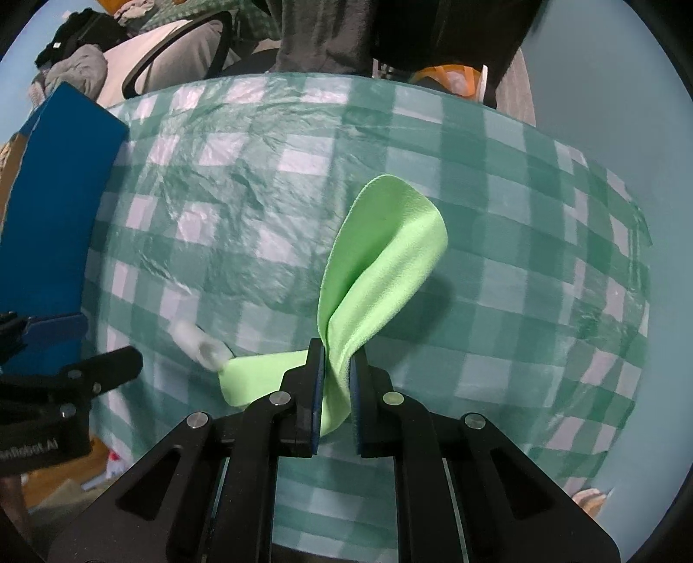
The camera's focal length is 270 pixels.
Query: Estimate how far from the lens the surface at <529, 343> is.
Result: ~13.7 centimetres
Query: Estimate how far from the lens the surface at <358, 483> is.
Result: ~14.3 centimetres
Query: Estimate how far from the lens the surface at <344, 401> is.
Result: ~12.1 centimetres
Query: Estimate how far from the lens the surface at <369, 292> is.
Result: ~10.8 centimetres
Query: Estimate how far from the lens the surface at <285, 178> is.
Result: ~16.4 centimetres
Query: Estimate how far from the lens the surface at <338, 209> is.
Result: ~15.9 centimetres
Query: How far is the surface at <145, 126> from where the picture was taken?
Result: ~18.6 centimetres
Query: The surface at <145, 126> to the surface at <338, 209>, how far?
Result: ~22.7 centimetres
